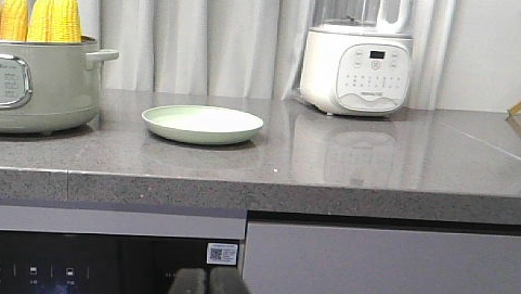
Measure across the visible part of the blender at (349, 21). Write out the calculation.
Real size ≈ 21.3 cm
Edges: (311, 17), (410, 28)
Size in the image = √((410 − 311)² + (28 − 17)²) = 100 px
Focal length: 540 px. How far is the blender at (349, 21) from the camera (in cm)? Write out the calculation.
Depth = focal length × real size / size in the image = 540 × 21.3 / 100 = 115.0 cm
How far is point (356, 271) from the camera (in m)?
0.721
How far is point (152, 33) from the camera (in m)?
1.222
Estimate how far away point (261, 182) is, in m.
0.669
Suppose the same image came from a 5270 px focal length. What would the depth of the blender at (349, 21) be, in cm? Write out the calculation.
Depth = focal length × real size / size in the image = 5270 × 21.3 / 100 = 1122.5 cm
